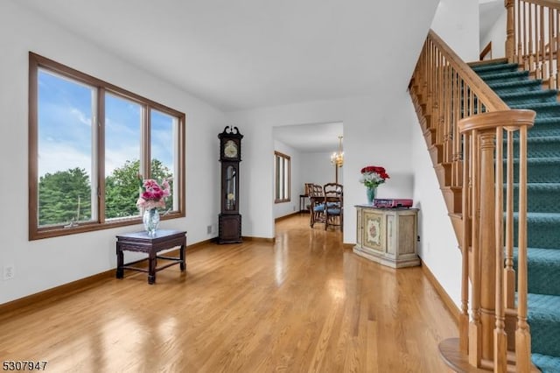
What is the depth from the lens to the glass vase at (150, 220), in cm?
327.0
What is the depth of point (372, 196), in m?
4.21
